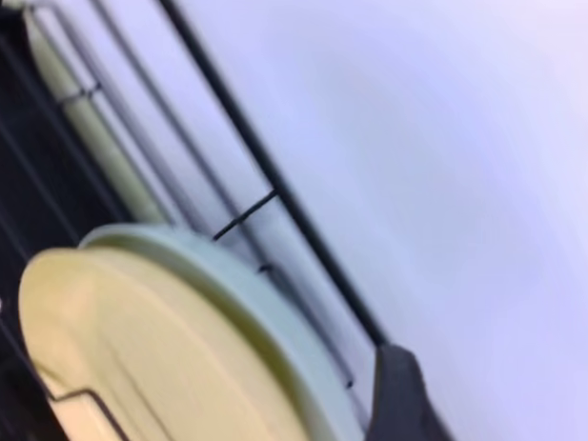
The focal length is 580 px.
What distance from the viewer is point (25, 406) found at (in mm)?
315

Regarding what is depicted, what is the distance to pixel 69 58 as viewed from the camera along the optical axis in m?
0.38

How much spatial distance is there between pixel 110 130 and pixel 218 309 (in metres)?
0.21

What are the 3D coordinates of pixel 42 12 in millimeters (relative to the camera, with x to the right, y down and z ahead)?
(-162, -133, 376)

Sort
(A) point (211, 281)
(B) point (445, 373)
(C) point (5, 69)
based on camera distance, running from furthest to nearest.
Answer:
1. (C) point (5, 69)
2. (B) point (445, 373)
3. (A) point (211, 281)

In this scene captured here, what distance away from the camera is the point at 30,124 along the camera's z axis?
1.211 feet

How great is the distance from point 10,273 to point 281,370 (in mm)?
200

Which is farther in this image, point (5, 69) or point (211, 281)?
point (5, 69)

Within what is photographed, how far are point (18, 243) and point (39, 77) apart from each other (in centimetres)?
11.3

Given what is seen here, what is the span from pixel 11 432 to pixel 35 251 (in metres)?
0.10

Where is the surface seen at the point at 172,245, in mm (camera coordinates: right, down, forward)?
(-48, 10, 229)

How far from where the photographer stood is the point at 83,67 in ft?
1.24

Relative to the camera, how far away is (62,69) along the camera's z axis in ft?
1.26

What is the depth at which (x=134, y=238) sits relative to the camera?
0.791 ft

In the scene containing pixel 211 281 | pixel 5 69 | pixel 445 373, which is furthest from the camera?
pixel 5 69

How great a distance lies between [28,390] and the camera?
31.9cm

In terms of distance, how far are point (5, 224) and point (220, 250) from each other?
6.98 inches

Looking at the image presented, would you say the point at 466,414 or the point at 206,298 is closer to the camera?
the point at 206,298

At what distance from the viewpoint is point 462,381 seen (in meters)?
0.28

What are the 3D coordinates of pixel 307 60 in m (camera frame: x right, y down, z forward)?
(0.006, -0.070, 0.258)

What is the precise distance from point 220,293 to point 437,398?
0.14 meters

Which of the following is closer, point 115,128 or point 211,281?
point 211,281

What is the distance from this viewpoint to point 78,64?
37.8 centimetres
